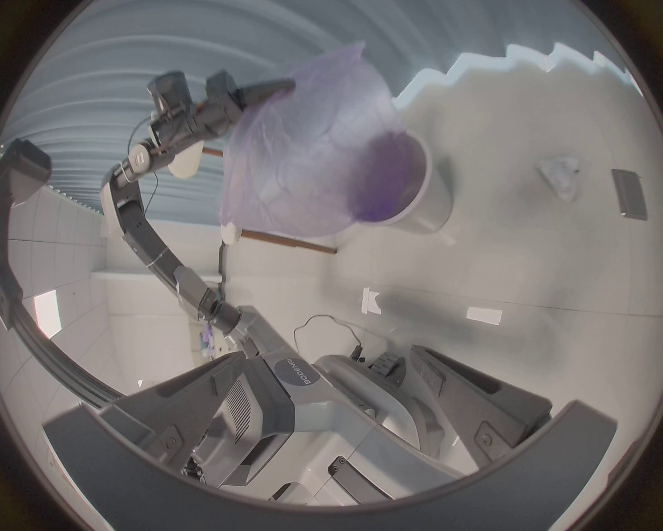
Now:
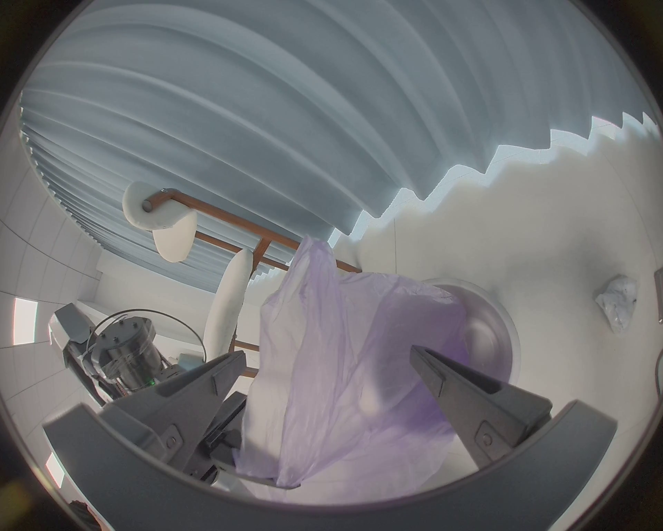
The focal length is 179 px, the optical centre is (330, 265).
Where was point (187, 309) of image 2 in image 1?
[195, 246]
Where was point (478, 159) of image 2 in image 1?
[439, 63]
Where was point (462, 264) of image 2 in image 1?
[425, 143]
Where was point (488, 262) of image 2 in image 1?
[444, 140]
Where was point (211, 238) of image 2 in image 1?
[218, 152]
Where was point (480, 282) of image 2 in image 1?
[438, 155]
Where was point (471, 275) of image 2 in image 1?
[431, 150]
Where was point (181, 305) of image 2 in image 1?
[188, 244]
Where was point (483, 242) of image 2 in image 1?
[442, 126]
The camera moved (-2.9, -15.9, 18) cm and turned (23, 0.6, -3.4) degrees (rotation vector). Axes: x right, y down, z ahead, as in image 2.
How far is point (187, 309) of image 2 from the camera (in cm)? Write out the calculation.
In image 1: (195, 246)
Lens distortion: too large to triangulate
Estimated depth ≈ 316.7 cm
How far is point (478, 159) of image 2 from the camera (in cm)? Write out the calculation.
In image 1: (439, 63)
Lens distortion: too large to triangulate
Estimated depth ≈ 34.8 cm
